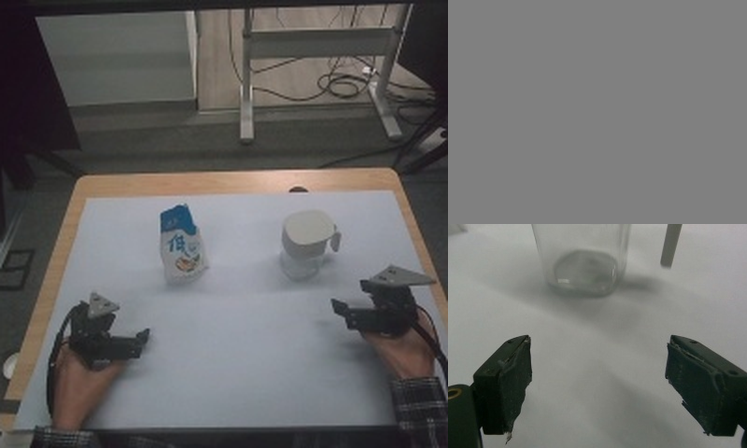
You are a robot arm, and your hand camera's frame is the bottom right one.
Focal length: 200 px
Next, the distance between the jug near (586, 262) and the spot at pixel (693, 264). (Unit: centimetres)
Best guess: 11.1 centimeters.
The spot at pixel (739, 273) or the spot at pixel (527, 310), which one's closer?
The nearer one is the spot at pixel (527, 310).
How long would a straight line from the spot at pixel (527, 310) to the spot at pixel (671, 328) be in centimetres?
Somewhere around 12.3 centimeters.
